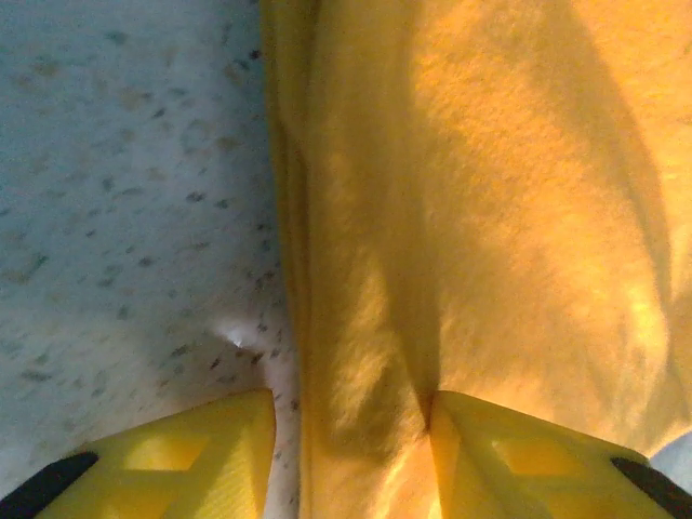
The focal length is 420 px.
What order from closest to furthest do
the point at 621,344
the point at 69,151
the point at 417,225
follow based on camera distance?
the point at 69,151
the point at 417,225
the point at 621,344

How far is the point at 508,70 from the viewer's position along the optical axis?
0.088 meters

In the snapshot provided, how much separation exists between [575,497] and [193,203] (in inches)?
2.91

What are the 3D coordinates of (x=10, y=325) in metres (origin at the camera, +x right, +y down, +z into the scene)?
(-0.053, 0.011, 0.065)

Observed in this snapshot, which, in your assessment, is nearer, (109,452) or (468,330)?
(109,452)

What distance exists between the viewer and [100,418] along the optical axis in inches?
3.07

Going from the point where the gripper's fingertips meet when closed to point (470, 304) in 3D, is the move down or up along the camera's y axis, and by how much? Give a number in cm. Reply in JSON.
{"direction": "up", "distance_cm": 2.3}

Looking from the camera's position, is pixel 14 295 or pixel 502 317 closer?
pixel 14 295

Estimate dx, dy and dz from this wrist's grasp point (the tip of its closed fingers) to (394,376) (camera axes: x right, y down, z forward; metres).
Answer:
(0.009, -0.008, 0.001)

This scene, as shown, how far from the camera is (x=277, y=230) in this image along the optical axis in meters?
0.084

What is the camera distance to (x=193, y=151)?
2.78 inches

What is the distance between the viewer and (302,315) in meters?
0.088

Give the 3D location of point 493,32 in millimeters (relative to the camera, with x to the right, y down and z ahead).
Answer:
(30, -45, 83)

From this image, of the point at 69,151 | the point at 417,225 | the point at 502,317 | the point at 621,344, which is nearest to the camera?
the point at 69,151

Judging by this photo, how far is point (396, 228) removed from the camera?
84mm

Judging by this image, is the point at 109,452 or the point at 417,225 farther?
the point at 417,225

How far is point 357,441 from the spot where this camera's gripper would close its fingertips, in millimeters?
8

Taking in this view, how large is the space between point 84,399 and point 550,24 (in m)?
0.119

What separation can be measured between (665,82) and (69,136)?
14.2 centimetres

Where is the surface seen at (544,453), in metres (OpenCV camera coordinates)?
(0.033, 0.032, 0.069)

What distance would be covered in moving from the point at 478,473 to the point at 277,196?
58mm

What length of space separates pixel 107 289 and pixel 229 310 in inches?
0.88

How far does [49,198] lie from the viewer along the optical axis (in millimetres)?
62

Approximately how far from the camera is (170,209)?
0.236 feet

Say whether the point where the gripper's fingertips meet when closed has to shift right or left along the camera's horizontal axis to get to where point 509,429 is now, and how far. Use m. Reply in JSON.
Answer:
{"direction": "right", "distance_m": 0.027}

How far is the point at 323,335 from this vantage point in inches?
3.41

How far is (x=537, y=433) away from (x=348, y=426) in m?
0.041
